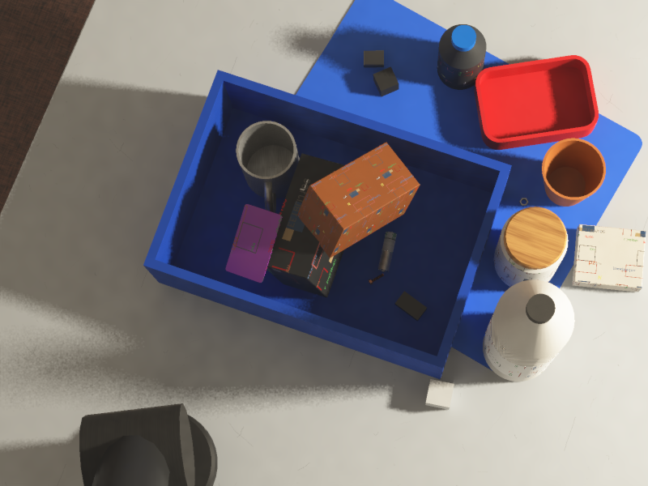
What's the z-distance of the box at <609, 257> from the camera? Report lengths in cm. Leave out the unit. 185
If I'm looking through this camera, how far away is the bottle at <527, 330>? Report lengths in cm. Leave out the unit. 159
What's the distance from my viewpoint to the surface at <407, 244>? Report lengths in cm. Leave out the unit. 190
The block at <373, 58> is how far from the camera? Report lengths in cm. Leave out the unit. 194
